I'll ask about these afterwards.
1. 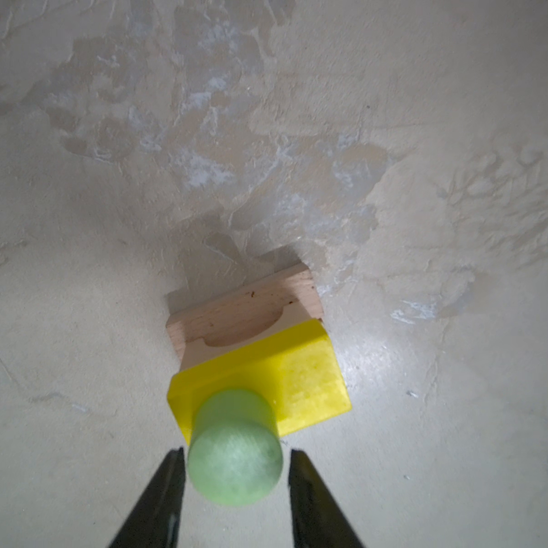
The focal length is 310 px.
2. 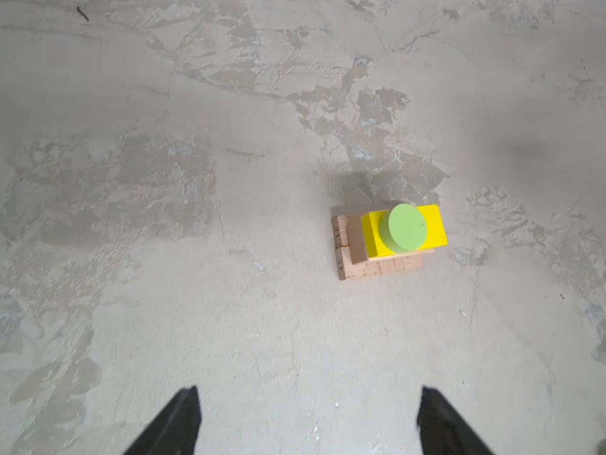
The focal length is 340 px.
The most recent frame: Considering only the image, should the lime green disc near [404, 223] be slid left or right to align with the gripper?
left
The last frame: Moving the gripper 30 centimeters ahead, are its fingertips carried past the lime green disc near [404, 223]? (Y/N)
Y
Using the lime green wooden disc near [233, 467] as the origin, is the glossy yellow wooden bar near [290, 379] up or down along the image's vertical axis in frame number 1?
up
